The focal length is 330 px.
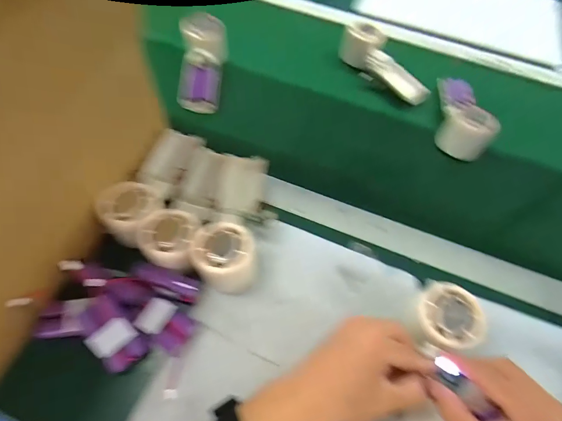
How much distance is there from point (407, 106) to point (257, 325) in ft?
1.341

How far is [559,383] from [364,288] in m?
0.205

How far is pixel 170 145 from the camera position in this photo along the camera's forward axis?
0.423 m

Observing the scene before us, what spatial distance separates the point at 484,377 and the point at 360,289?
131 mm

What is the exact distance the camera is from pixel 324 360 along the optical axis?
0.862ft

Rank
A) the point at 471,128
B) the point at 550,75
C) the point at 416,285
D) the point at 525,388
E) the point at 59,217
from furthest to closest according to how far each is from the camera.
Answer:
the point at 550,75
the point at 471,128
the point at 416,285
the point at 59,217
the point at 525,388

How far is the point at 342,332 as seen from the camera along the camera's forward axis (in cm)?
26.5

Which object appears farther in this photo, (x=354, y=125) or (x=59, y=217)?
(x=354, y=125)

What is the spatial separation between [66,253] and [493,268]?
46.9cm

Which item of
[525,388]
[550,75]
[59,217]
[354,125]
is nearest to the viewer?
[525,388]

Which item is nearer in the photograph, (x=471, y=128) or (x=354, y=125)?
(x=471, y=128)

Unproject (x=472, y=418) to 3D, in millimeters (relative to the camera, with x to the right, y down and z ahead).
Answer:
(146, 159, 253)

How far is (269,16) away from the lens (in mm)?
621

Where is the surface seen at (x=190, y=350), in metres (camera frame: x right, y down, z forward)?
(-0.085, 0.132, 0.312)

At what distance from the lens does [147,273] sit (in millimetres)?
334

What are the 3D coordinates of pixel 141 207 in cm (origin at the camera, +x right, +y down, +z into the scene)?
(-14.6, -0.3, 34.6)

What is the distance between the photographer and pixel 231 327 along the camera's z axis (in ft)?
1.079

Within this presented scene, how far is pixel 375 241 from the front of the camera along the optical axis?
421mm

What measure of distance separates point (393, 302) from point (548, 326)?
0.520 feet

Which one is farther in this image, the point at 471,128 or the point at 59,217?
the point at 471,128

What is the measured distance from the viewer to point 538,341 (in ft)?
1.117

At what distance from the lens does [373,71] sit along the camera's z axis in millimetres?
540

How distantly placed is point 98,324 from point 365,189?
47.3cm
